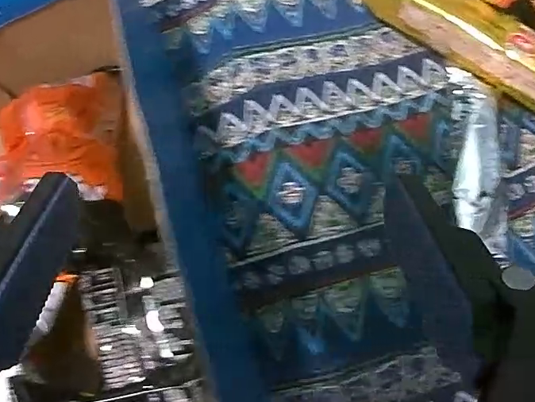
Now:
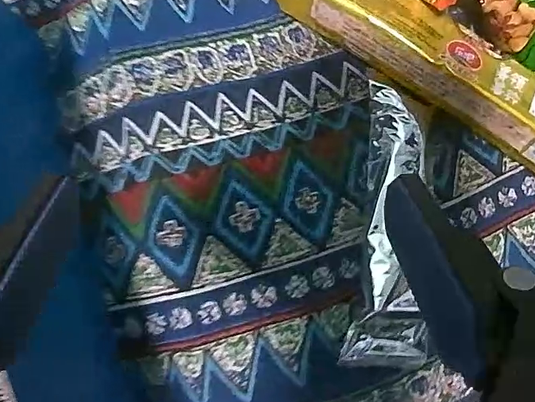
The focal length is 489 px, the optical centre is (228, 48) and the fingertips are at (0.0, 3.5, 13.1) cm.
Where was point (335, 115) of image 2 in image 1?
[420, 100]
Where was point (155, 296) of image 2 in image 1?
[276, 249]
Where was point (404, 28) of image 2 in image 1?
[475, 23]
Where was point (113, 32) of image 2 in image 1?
[234, 33]
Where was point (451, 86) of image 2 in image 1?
[513, 70]
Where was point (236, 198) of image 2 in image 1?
[344, 164]
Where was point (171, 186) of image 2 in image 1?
[291, 154]
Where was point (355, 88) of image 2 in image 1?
[435, 79]
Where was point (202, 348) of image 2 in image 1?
[317, 291]
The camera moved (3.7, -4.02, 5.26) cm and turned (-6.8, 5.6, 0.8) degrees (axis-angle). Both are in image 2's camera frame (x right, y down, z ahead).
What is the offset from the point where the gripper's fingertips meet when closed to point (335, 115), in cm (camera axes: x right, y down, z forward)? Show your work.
Same point in image 1: (420, 100)
Lens distortion: noticeable, but triangulation still works here
Without the rotation = (420, 100) rotated by (6.8, -5.6, -0.8) degrees = (366, 39)
Shift in y = 39 - 115 = -76 px
Pixels from centre = 39 - 48 = -9 px
Depth = (focal length × move down - pixels from centre × move ahead) / shift = (489 × (-4.02) - (-9) × 5.26) / (-76) = (-1965.78 - (-47.34)) / (-76) = -1918.44 / (-76) = 25.2 cm
Right of the camera ≈ 5.7 cm
Down from the camera ≈ 3.6 cm
From the fingertips = (right, down, depth) - fingertips = (5.7, 3.6, 25.2) - (0.0, 3.5, 13.1) = (5.7, 0.1, 12.1) cm
If I closed now, would that point be between the fingertips? no
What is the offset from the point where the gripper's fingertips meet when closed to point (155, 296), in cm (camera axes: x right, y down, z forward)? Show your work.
Same point in image 1: (276, 249)
Lens distortion: too large to triangulate
Depth by eye ≈ 21.3 cm
Right of the camera ≈ -3.5 cm
Down from the camera ≈ 12.0 cm
From the fingertips = (right, down, depth) - fingertips = (-3.5, 12.0, 21.3) - (0.0, 3.5, 13.1) = (-3.5, 8.5, 8.2) cm
If I closed now, would that point be between the fingertips? no
